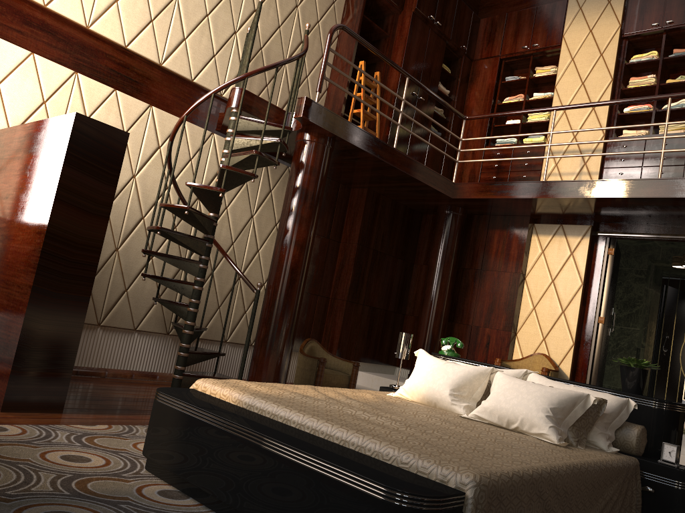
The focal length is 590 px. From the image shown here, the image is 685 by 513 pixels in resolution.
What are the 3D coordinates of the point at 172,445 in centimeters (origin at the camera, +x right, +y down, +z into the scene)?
(-65, 73, 228)

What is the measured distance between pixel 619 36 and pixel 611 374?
373 cm

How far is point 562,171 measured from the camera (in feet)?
20.1

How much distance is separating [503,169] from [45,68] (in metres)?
4.64

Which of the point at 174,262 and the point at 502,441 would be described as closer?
the point at 502,441

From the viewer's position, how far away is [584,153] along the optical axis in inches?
237

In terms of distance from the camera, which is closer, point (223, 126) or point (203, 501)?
point (203, 501)

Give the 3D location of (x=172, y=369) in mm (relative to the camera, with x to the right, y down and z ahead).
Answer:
(-1435, 956, 5000)

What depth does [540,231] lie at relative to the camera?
6138 millimetres

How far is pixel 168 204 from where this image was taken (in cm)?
415

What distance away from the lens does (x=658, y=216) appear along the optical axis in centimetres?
527

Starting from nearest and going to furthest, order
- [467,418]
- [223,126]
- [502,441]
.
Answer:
[502,441] → [467,418] → [223,126]

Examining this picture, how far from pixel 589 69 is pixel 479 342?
3.07 metres

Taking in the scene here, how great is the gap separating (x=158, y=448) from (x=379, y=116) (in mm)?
4376

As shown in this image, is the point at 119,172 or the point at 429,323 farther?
the point at 429,323

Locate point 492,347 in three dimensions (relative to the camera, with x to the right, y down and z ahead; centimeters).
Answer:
(154, 94, 613)

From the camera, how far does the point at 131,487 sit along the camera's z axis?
2.17 meters

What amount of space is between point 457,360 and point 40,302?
8.30 feet

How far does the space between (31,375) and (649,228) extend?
5224 mm

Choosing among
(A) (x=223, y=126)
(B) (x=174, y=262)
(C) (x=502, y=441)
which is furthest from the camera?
(A) (x=223, y=126)

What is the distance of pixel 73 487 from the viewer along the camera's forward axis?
6.74 feet

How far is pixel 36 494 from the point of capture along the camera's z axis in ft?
6.32

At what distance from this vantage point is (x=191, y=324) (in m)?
4.41
